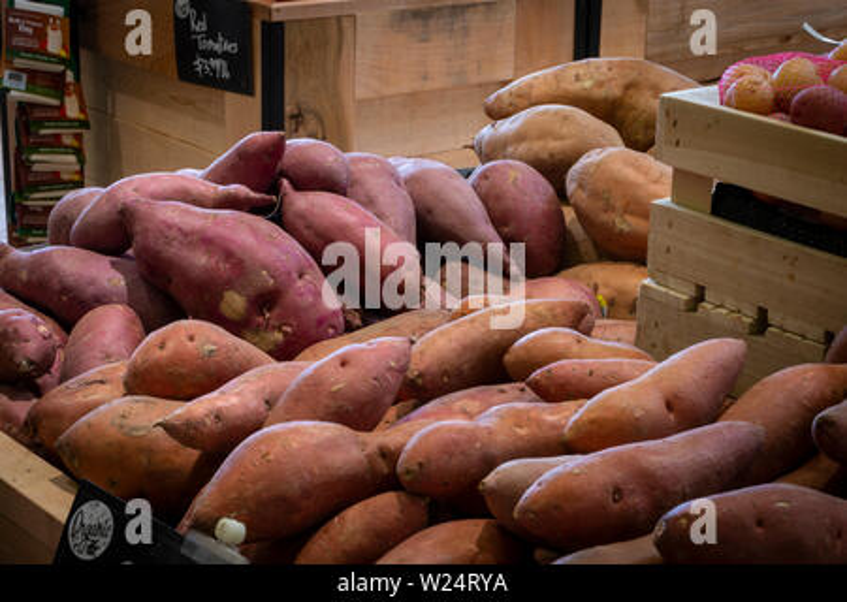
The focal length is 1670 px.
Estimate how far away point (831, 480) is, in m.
1.255
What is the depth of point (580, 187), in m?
1.774
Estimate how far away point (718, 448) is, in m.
1.230
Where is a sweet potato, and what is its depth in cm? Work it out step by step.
Position in the image: (635, 484)
Opposite edges: (522, 525), (763, 439)
Size in pixels = sqrt((763 - 522)^2 + (525 - 439)^2) = 256 px
Real size ≈ 18.5 cm
Depth = focal length * real size / size in pixels = 1670 * 18.5 / 256 = 120.7 cm
